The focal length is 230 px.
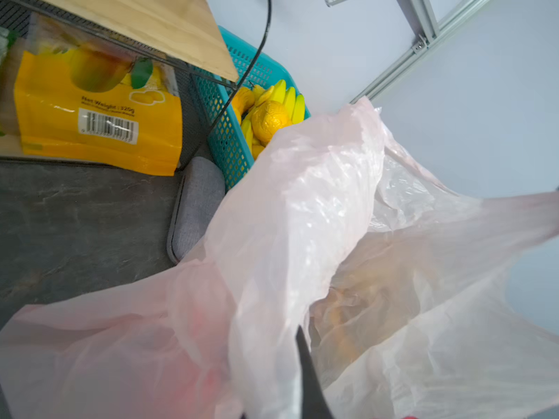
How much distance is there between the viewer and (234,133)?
321 mm

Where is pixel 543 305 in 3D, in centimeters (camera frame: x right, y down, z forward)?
(59.3, 20.2, 52.7)

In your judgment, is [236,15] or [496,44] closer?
[236,15]

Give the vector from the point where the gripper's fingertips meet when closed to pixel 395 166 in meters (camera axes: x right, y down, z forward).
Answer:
(0.088, -0.080, 0.083)

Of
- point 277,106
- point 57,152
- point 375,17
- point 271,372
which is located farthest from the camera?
point 375,17

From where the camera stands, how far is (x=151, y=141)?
0.252 m

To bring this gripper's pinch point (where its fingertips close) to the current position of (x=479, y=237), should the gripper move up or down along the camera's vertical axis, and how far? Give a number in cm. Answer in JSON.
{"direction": "up", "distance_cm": 2.9}

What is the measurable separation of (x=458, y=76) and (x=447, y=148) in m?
0.179

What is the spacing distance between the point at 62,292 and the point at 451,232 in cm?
34.0

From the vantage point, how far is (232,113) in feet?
1.075

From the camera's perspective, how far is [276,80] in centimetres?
56.3

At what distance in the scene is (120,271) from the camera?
9.91 inches

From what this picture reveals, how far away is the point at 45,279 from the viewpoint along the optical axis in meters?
0.211

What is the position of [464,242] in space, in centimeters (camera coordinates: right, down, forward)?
(14.4, 2.4, 18.3)

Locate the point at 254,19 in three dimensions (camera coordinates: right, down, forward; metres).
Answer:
(-0.051, -0.359, 0.470)

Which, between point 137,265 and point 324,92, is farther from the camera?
point 324,92

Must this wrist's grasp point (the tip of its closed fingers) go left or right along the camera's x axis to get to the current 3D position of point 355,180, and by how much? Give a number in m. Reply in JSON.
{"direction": "right", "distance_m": 0.036}

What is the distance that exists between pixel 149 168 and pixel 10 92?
0.125m

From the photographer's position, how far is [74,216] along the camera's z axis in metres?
0.246

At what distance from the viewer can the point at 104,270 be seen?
243 millimetres

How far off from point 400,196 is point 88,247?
0.984 ft

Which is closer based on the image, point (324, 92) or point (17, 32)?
point (17, 32)

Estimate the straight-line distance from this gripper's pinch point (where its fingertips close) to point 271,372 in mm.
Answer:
31

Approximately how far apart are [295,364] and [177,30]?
0.873 feet

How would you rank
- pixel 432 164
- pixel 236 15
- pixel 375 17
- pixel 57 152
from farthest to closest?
pixel 432 164, pixel 375 17, pixel 236 15, pixel 57 152

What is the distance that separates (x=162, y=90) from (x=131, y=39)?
85 millimetres

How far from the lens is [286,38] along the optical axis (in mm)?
528
